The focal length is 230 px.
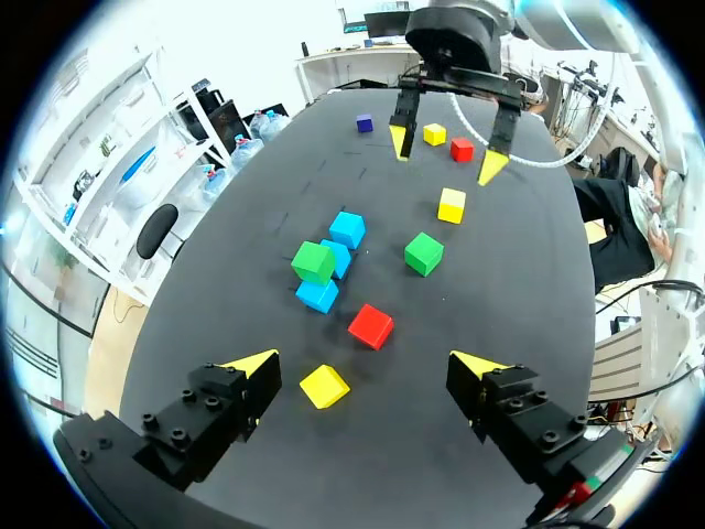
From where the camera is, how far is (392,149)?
378 millimetres

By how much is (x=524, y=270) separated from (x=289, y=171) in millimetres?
417

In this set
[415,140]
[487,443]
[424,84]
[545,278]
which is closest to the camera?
[487,443]

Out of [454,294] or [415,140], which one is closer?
[454,294]

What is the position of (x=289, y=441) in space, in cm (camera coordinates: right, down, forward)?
(-7.6, 17.8, 18.3)

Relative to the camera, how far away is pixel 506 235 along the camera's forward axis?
258 mm

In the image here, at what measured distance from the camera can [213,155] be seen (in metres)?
1.285

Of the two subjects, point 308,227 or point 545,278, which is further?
point 308,227

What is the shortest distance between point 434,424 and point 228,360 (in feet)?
0.795

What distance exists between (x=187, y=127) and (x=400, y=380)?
6.785 feet

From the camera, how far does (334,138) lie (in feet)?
1.411

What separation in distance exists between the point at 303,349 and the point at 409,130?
10.24 inches

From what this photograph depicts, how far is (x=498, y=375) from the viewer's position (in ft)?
0.219

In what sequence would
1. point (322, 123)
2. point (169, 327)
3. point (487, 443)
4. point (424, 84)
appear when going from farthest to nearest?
point (322, 123)
point (169, 327)
point (424, 84)
point (487, 443)

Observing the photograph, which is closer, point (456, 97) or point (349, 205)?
point (349, 205)

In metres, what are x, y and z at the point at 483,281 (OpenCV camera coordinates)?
(0.134, 0.013, 0.235)

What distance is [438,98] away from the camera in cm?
48.8

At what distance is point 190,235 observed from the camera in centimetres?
36.6

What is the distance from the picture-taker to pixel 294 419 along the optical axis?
0.640ft

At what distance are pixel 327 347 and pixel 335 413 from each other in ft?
0.230

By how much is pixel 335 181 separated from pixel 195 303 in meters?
0.296

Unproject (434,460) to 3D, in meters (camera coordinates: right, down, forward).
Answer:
(0.067, 0.179, 0.155)

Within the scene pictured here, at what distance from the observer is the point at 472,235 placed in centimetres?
26.6
